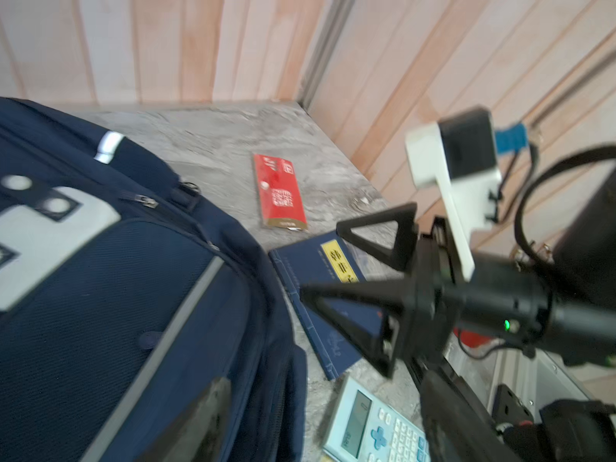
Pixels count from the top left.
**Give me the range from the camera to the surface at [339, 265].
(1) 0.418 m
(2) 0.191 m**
(1) 0.418 m

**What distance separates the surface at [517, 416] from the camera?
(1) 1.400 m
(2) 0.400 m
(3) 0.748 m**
(2) 0.400 m

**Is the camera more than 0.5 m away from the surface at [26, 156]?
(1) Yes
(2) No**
(2) No

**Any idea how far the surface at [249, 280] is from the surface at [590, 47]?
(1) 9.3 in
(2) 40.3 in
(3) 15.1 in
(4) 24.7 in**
(4) 24.7 in

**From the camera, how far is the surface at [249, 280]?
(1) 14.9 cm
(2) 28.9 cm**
(2) 28.9 cm

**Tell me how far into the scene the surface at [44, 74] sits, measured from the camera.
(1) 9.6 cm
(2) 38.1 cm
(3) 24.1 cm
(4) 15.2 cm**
(2) 38.1 cm

